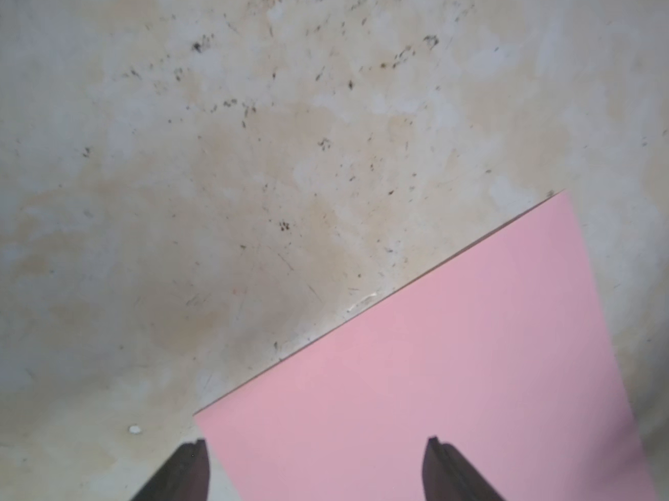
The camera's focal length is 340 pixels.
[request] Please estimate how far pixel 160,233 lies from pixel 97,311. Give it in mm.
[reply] 34 millimeters
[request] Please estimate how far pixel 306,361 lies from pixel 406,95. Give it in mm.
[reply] 109 millimeters
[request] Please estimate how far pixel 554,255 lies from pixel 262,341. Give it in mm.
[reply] 141 millimeters
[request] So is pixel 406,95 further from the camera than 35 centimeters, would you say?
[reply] no
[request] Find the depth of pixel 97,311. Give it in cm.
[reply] 11.3 centimeters
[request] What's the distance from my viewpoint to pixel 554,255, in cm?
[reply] 17.2 centimeters
